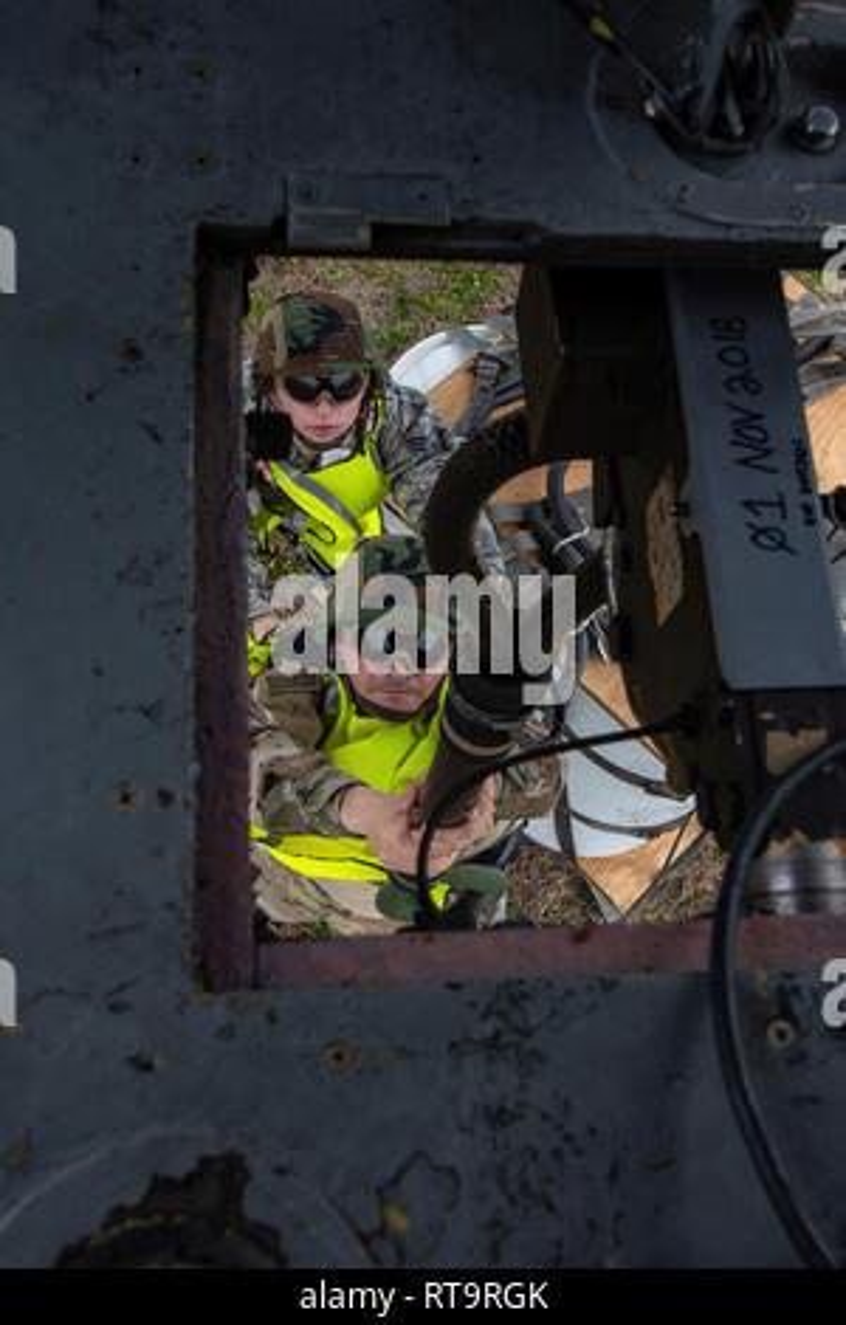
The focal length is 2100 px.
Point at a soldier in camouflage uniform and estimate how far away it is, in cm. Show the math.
Position in the image: (365, 773)
Opposite edges: (328, 928), (418, 539)
Size in pixels = √((418 − 328)² + (928 − 539)²) = 399 px
Real size ≈ 73.3 cm
Depth = focal length × real size ÷ size in pixels = 2100 × 73.3 ÷ 399 = 385.8 cm
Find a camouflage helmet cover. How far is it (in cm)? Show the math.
Position in the image: (311, 336)
Opposite edges: (258, 348), (359, 325)
Size in pixels = √((359 − 258)² + (348 − 325)²) = 104 px
Real size ≈ 20.6 cm
Depth = focal length × real size ÷ size in pixels = 2100 × 20.6 ÷ 104 = 416.0 cm
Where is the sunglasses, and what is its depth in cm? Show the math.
Position in the image: (322, 384)
Opposite edges: (286, 387), (362, 384)
Size in pixels = √((362 − 286)² + (387 − 384)²) = 76 px
Real size ≈ 15.3 cm
Depth = focal length × real size ÷ size in pixels = 2100 × 15.3 ÷ 76 = 422.8 cm
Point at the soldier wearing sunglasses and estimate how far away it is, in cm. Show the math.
Position in the image: (331, 446)
Opposite edges: (255, 672), (336, 297)
Size in pixels = √((336 − 255)² + (672 − 297)²) = 384 px
Real size ≈ 78.7 cm
Depth = focal length × real size ÷ size in pixels = 2100 × 78.7 ÷ 384 = 430.4 cm
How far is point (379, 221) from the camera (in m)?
2.408
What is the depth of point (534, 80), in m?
2.448
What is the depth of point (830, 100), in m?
2.486
